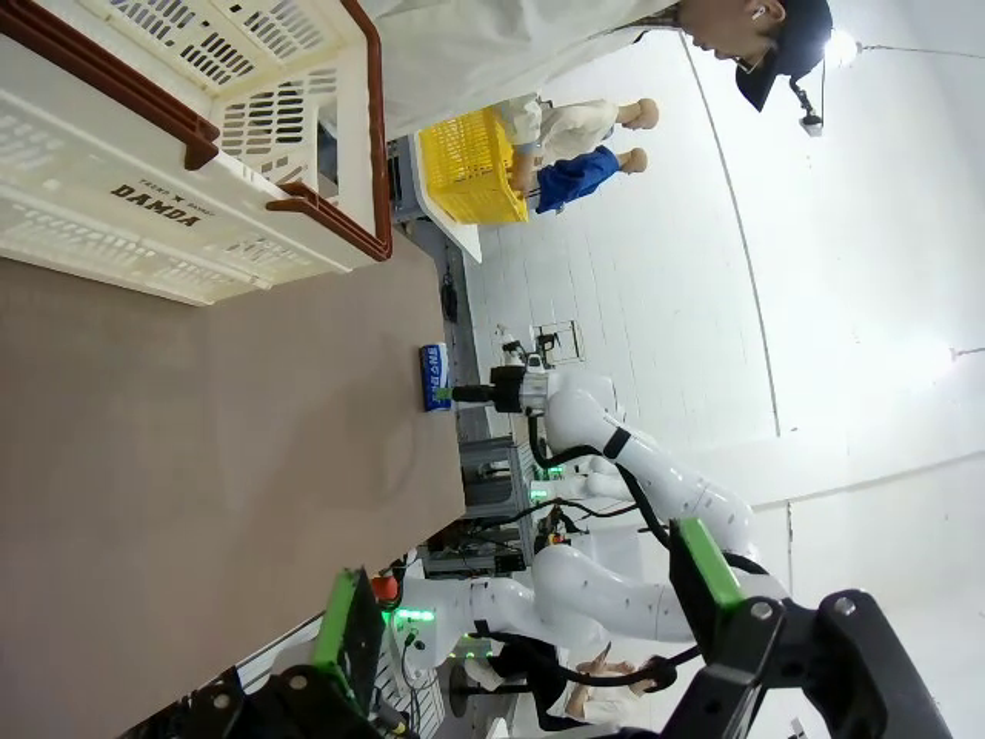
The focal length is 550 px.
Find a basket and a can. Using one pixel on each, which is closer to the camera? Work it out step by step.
Basket: at (154, 216), depth ≈ 28.7 cm
Can: at (434, 377), depth ≈ 109.2 cm
Comparison: 28.7 < 109.2
Closer to the camera: basket
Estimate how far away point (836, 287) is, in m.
4.130
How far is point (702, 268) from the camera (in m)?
4.469
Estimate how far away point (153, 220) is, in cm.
29.4
